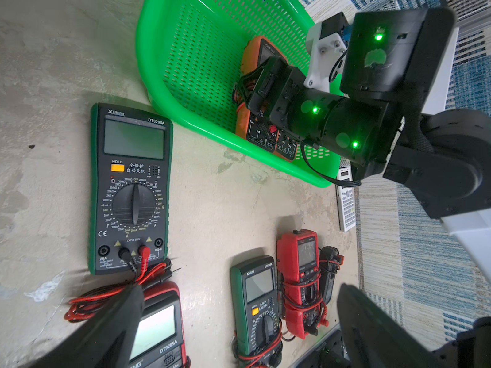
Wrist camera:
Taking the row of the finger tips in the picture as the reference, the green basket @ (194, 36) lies above it.
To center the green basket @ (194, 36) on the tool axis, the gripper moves 7.0 cm left and 12.7 cm up.
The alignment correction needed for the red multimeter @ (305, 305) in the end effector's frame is 11.3 cm right and 26.4 cm down.
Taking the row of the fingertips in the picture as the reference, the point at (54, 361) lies below it.
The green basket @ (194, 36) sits 33.8 cm from the gripper's fingertips.
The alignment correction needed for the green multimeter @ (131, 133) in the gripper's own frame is 12.2 cm left and 2.6 cm up.
